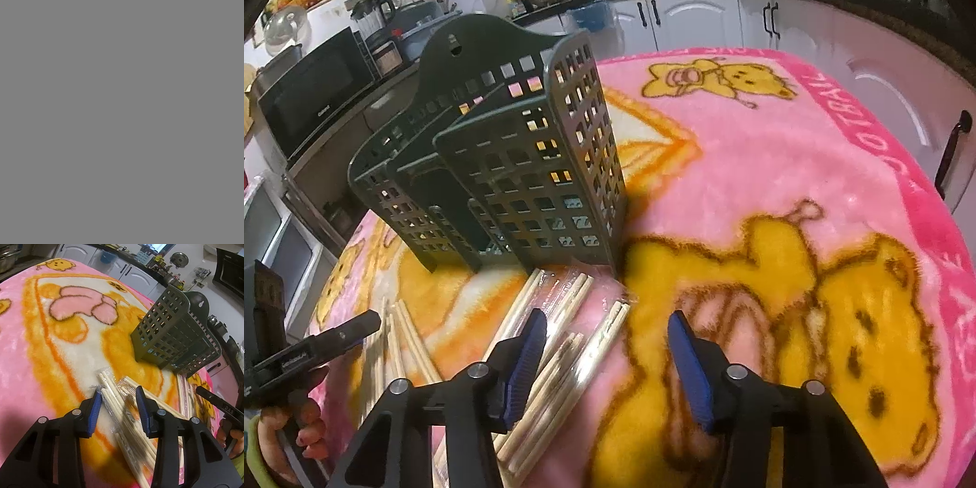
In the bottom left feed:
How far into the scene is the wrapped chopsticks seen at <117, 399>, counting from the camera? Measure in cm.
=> 12.4 cm.
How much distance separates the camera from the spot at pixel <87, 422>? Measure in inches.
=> 2.7 in.
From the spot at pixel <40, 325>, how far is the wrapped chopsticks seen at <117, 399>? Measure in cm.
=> 13.3 cm.
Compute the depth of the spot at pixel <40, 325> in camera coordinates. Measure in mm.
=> 115 mm.
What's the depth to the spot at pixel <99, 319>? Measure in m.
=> 0.186 m.
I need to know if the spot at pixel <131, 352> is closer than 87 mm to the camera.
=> No.
